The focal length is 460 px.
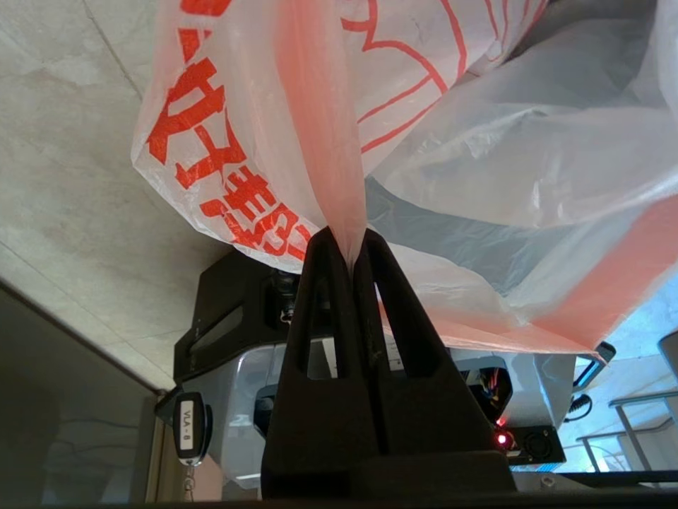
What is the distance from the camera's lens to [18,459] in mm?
653

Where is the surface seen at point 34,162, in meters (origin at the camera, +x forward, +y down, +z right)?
(0.515, -0.108, -0.357)

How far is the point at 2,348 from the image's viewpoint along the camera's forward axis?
652mm

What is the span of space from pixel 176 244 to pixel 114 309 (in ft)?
0.688

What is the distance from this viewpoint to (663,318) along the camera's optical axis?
989mm

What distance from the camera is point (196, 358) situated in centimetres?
47.6

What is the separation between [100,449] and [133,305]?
0.307 metres

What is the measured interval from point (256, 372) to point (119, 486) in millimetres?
631

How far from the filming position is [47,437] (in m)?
0.711

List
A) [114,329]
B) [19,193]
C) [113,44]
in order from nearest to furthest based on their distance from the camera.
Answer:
[113,44], [19,193], [114,329]

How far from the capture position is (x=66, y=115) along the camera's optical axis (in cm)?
47.5

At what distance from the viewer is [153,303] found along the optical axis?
0.758 m

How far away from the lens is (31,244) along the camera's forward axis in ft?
2.015

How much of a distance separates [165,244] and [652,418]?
1529mm

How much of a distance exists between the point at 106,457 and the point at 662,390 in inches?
56.23

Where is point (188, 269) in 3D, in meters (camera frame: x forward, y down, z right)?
(0.701, 0.024, -0.234)

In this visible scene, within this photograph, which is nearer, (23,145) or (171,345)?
(23,145)

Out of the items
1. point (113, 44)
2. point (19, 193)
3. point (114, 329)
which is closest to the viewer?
point (113, 44)

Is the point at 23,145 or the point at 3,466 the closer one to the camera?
the point at 23,145

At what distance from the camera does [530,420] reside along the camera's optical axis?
65.3 cm

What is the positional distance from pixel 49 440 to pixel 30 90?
22.28 inches

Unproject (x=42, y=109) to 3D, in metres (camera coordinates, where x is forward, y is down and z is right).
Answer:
(0.465, -0.154, -0.314)
